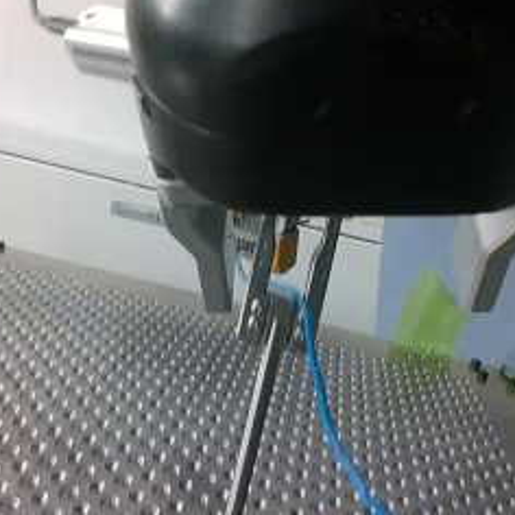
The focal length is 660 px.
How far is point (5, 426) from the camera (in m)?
0.363
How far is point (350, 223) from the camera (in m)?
1.159
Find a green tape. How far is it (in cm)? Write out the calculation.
Position in the image: (430, 321)
Edge pixels: (404, 306), (465, 322)
Span in the image = sqrt((465 - 404)**2 + (322 - 306)**2) = 63 px
Physical span ~ 6.8 cm
Distance = focal length * physical span / span in the image = 660 * 6.8 / 63 = 71.2 cm
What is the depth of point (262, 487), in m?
0.369
